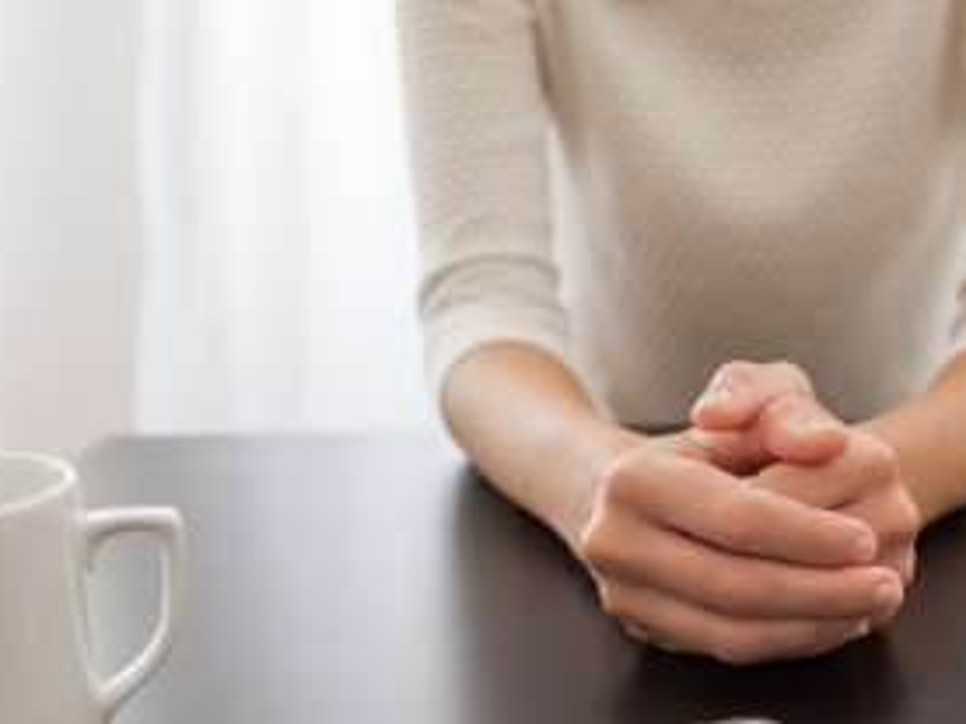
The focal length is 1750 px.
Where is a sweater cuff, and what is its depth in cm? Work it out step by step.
Location: (484, 334)
Endpoints: (425, 358), (561, 330)
Apparent span = √((561 - 425)² + (358 - 330)²) = 139 px
Actual span ≈ 6.3 cm
Depth = focal length × actual span / apparent span = 1750 × 6.3 / 139 = 79.3 cm
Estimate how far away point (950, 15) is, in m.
0.873
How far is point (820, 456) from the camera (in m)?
0.530
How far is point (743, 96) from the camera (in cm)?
89.3
